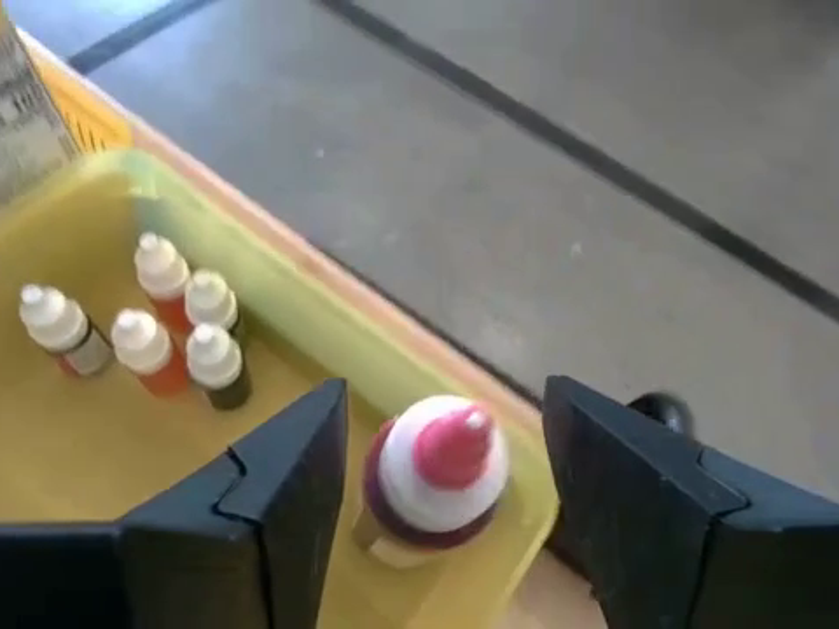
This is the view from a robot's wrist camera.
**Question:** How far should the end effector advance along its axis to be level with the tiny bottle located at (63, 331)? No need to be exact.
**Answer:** 79 millimeters along the approach axis.

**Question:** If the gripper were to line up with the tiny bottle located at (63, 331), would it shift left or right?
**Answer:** I'm going with left.

